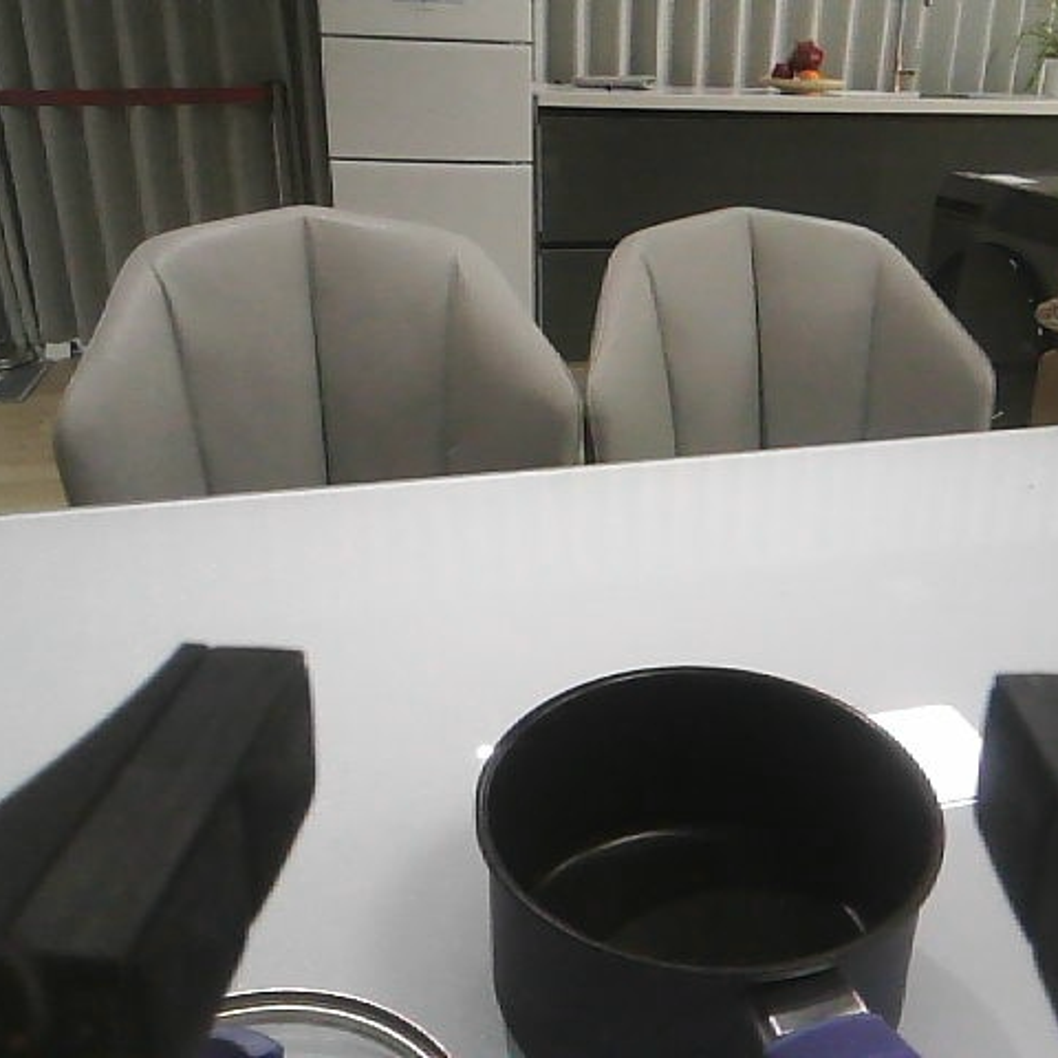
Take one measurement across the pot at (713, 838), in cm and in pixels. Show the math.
Real size ≈ 15.3 cm
Opposite edges: (486, 861), (942, 861)
Apparent size = 942 - 486 = 456 px
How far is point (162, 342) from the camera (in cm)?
103.9
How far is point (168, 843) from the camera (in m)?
0.08
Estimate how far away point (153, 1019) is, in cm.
7.3
